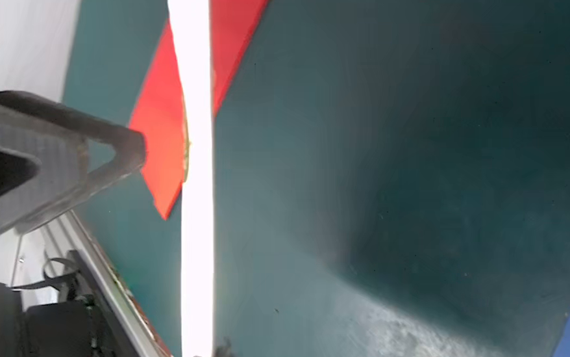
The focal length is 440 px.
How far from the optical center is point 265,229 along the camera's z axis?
271 millimetres

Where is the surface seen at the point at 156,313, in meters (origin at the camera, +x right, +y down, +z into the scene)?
(-0.104, 0.100, 0.346)

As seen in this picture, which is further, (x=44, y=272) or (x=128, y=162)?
(x=44, y=272)

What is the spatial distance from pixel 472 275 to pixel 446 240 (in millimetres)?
15

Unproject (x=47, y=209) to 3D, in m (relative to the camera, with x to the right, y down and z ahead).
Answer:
(-0.084, 0.010, 0.143)

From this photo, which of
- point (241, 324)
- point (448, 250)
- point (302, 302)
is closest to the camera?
point (448, 250)

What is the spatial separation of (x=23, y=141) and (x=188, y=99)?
7.6cm

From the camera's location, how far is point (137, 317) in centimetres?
36.7

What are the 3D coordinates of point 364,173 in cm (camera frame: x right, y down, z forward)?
(3.7, -0.4, 22.8)

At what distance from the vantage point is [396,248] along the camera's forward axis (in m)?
0.216

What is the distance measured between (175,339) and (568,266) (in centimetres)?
24.8

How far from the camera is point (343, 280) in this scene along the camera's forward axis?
234 millimetres

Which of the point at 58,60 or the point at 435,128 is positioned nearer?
the point at 435,128

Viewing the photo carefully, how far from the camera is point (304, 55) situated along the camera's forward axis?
256 millimetres

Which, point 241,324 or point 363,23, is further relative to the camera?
point 241,324

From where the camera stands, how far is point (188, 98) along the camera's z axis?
0.097m

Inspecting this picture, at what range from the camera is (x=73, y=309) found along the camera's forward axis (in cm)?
38.3

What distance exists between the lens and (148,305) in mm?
354

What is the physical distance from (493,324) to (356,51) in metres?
0.127

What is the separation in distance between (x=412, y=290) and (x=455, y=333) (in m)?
0.021

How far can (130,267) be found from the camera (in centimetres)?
37.8

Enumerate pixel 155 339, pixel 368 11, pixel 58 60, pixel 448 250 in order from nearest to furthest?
pixel 448 250
pixel 368 11
pixel 155 339
pixel 58 60

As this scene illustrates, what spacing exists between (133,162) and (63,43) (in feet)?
1.559
